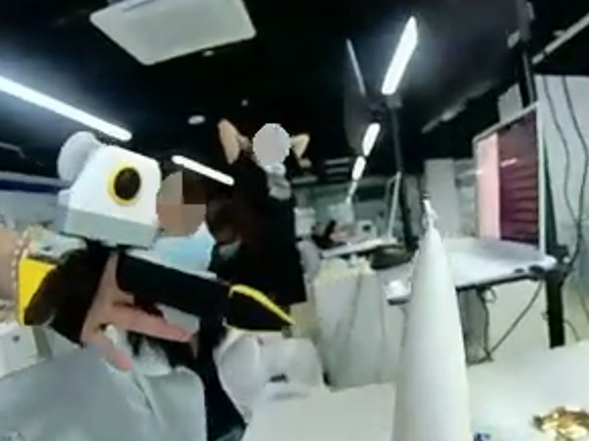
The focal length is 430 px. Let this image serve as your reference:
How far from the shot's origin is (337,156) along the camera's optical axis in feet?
18.049

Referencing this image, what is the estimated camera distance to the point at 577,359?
0.467 meters

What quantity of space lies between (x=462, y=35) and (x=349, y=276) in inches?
51.92

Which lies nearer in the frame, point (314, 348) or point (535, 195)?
point (535, 195)

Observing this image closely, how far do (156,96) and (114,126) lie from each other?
0.873 meters

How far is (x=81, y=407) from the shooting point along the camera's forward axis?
0.935 ft

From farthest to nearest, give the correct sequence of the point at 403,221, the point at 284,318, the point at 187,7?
the point at 187,7
the point at 403,221
the point at 284,318

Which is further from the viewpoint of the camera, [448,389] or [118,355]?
[118,355]

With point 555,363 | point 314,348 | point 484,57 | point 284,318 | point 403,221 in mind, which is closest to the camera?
point 284,318

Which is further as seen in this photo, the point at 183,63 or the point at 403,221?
the point at 183,63

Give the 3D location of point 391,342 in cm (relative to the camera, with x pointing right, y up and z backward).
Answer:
(40.2, -51.9, -172.5)

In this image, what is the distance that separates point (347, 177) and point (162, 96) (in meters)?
2.524

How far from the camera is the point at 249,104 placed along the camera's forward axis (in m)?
5.125

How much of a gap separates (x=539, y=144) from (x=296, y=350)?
1.330 meters

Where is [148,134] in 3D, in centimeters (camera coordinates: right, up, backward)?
(-207.2, 119.8, -563.1)

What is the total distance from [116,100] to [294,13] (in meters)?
2.369

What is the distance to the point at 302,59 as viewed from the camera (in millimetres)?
4130

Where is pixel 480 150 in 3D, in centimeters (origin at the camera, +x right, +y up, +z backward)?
(38.7, 15.8, -84.4)

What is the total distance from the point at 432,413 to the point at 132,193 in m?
0.261

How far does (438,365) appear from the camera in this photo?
9.0cm

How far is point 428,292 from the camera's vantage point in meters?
0.103

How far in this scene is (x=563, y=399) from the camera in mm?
369

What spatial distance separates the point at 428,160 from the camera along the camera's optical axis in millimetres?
5389
